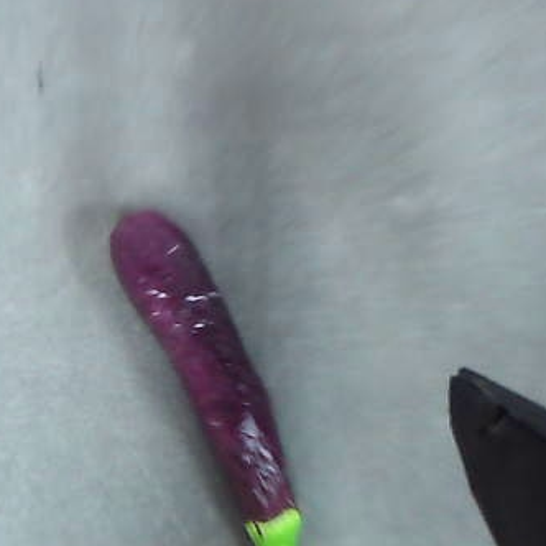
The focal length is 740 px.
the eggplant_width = 3.1 cm
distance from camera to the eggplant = 31.9 cm
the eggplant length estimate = 16.2 cm
